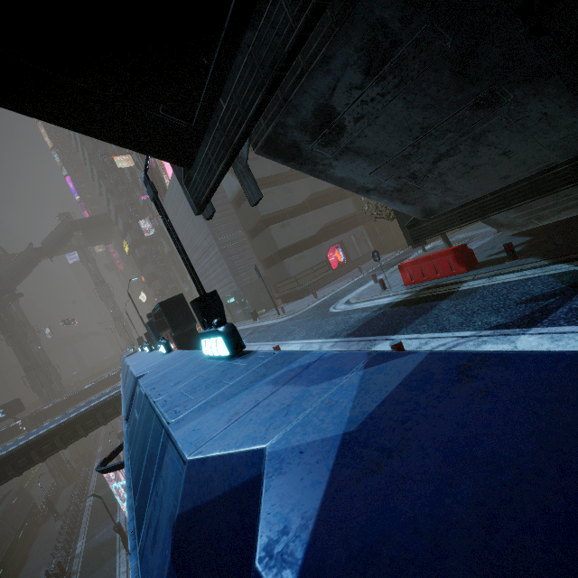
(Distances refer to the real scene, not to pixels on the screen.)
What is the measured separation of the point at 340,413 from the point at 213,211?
5.56m

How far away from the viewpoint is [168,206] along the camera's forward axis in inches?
1224

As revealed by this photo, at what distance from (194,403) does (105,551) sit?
111ft

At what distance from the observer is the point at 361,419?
1239 millimetres

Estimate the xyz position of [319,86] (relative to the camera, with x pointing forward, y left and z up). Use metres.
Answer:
(4.77, -0.50, 3.35)

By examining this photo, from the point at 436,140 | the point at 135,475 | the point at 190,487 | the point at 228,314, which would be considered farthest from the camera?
the point at 228,314

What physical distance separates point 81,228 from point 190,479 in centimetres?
6374

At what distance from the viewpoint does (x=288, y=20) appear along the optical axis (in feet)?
9.00

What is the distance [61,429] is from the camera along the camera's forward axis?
20.2m

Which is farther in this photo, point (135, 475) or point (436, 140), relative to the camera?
point (436, 140)

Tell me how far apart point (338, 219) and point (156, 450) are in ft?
93.1

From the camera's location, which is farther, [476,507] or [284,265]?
[284,265]

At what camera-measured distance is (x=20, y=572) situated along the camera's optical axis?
27.3 metres

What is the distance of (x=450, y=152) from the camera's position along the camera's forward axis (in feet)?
20.2

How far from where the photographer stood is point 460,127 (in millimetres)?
5508

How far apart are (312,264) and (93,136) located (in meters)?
20.9

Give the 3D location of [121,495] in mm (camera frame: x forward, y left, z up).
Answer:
(32594, 18894, -23274)

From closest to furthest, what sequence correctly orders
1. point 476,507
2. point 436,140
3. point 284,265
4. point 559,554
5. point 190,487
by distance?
point 559,554
point 476,507
point 190,487
point 436,140
point 284,265

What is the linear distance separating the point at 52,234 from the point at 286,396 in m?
64.6

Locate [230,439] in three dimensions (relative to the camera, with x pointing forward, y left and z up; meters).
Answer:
(1.61, 0.32, -0.84)

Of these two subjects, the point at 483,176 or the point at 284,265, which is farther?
the point at 284,265

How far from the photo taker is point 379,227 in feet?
102

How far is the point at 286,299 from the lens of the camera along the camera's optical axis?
84.5 ft
